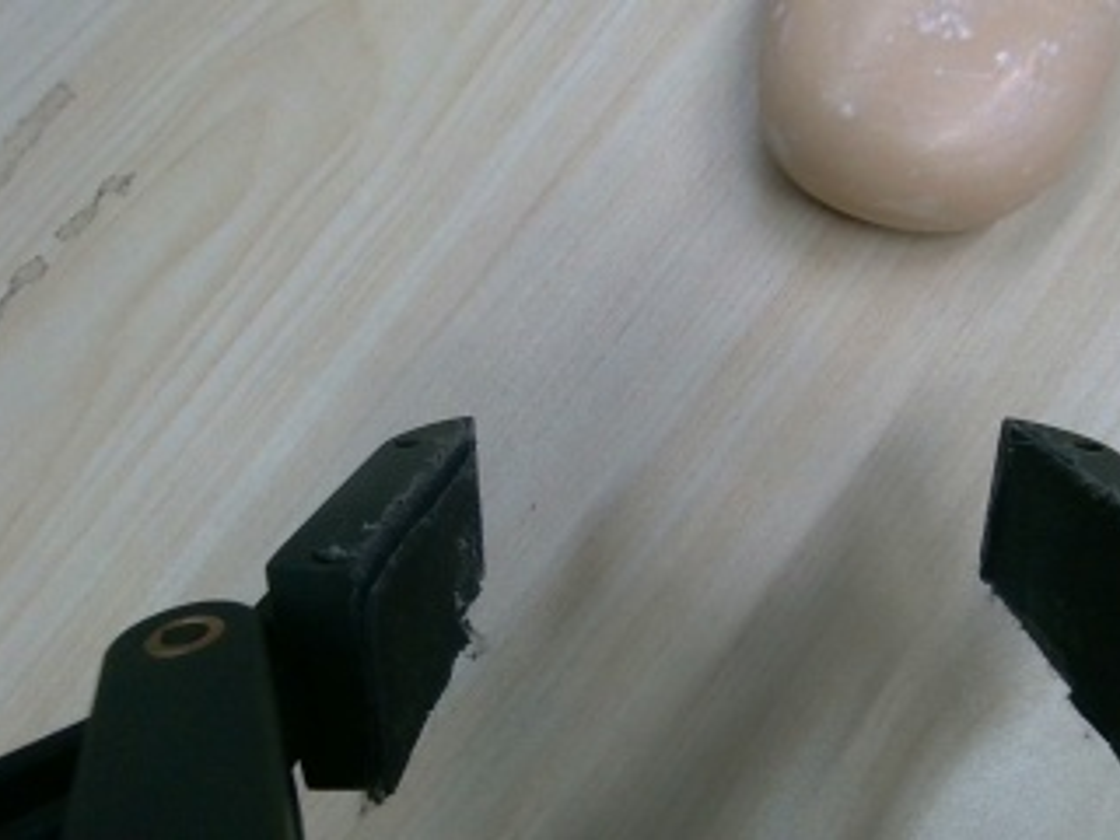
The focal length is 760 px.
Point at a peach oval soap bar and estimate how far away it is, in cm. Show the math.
Position in the image: (929, 96)
Edge pixels: (764, 115), (1093, 115)
Span in pixels = 1093 − 764 = 329 px
Real span ≈ 5.2 cm
Depth = focal length × real span ÷ span in pixels = 760 × 5.2 ÷ 329 = 12.0 cm
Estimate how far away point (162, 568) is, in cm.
13.5
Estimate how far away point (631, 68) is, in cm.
14.7
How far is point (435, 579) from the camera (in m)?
0.081
